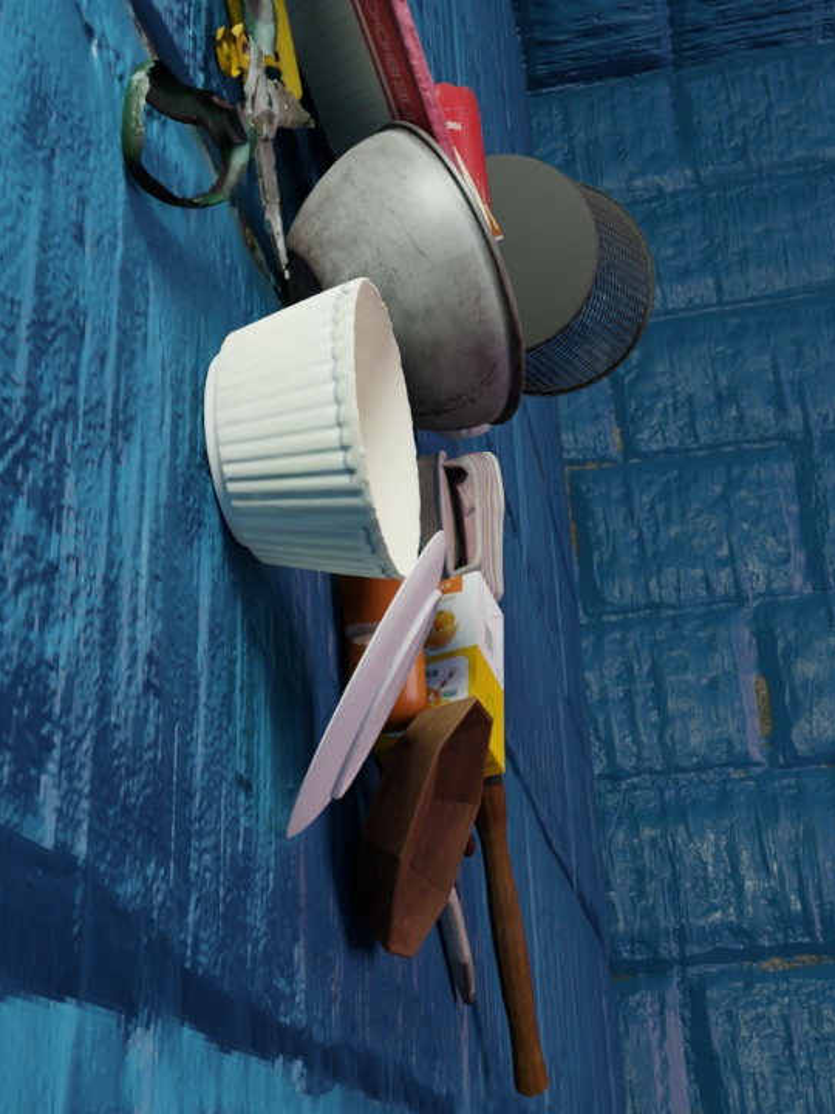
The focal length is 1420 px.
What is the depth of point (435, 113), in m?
0.790
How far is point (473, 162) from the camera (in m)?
0.954
